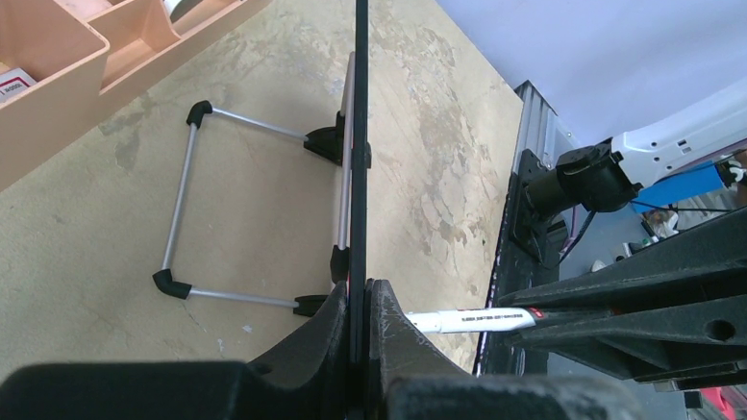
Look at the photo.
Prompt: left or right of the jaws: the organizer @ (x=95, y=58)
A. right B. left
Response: B

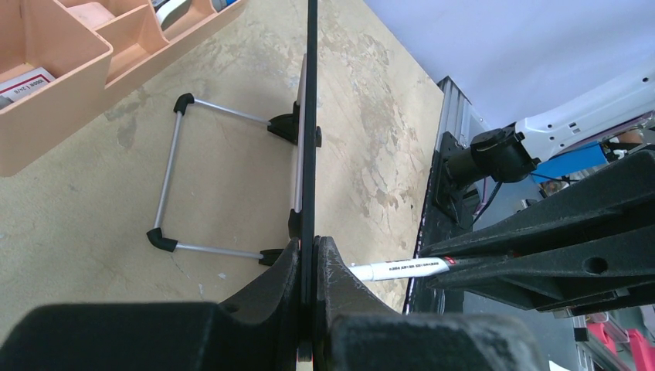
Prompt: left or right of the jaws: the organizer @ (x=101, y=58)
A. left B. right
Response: A

